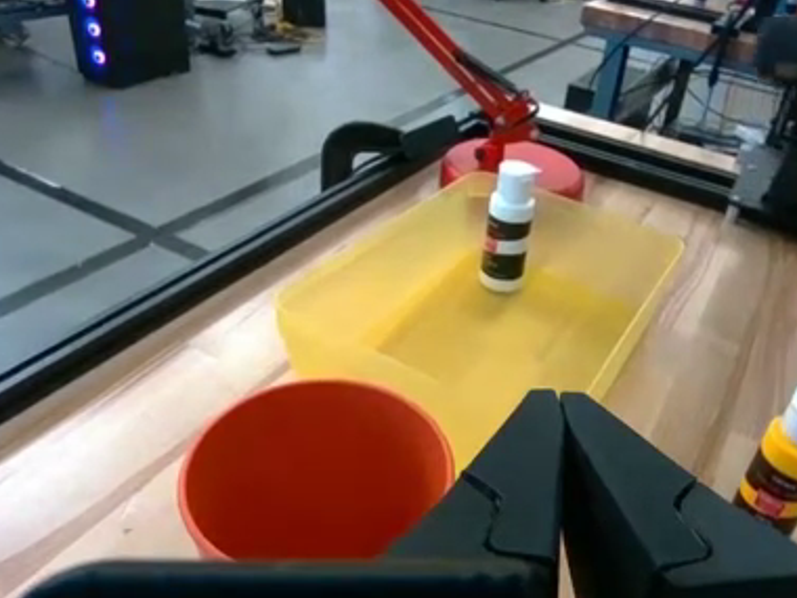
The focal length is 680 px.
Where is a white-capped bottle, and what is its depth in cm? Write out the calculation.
Location: (514, 194)
Endpoints: (500, 292), (518, 159)
Size in the image = √((518 − 500)² + (292 − 159)²) = 134 px
True size ≈ 10.3 cm
Distance = focal length × true size ÷ size in the image = 680 × 10.3 ÷ 134 = 52.3 cm
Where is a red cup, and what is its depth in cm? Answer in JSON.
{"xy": [317, 468], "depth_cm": 26.8}
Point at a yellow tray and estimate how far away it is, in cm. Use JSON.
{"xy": [393, 322], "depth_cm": 49.2}
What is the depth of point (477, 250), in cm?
59.3
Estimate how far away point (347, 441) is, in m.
0.266
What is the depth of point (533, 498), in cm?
7.0
